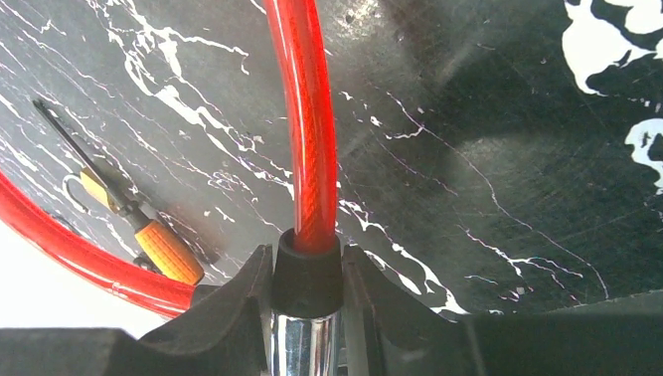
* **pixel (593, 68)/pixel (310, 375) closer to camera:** pixel (593, 68)
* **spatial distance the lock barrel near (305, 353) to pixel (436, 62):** 100 mm
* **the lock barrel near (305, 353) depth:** 140 mm
